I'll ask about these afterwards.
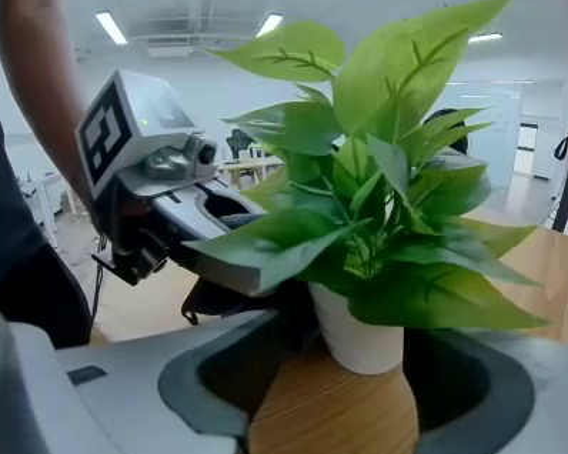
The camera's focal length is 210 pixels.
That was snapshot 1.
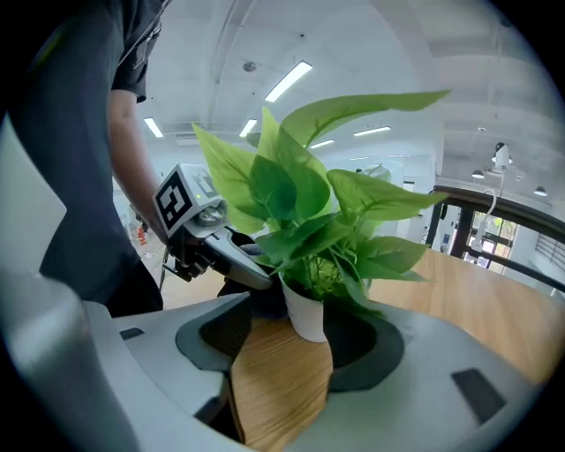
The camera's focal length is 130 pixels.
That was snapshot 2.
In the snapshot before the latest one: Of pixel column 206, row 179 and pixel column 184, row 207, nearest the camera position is pixel column 184, row 207.
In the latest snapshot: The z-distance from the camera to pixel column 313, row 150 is 207.4 inches.
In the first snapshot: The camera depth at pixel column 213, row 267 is 5.8 inches.
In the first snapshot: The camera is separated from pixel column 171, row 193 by 6.4 inches.
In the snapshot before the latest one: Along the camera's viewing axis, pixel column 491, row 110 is 105.1 inches out.
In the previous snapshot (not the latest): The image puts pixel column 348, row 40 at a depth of 156.9 inches.
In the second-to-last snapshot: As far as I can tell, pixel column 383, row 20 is 116.3 inches from the camera.
